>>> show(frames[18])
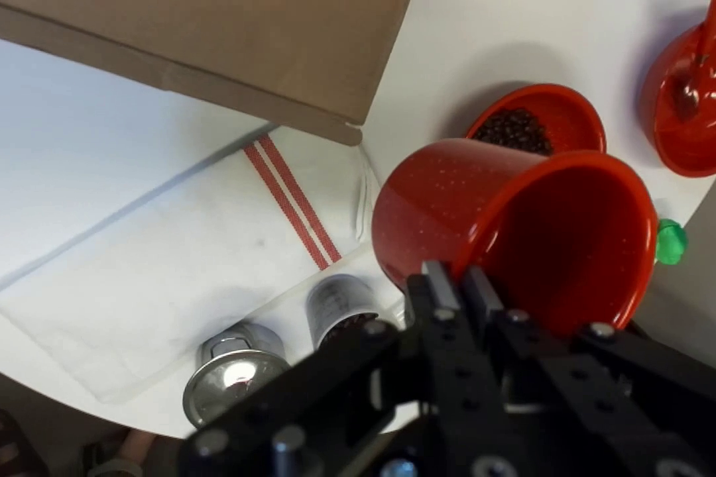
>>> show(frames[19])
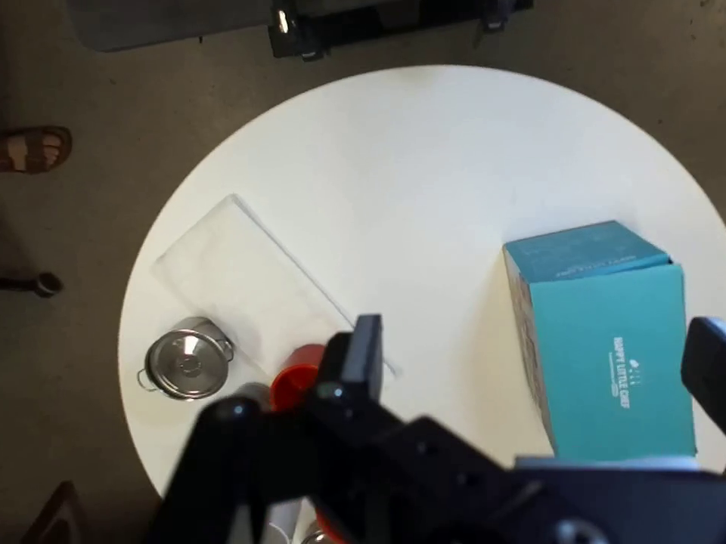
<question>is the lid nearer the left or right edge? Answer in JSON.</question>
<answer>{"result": "left"}</answer>
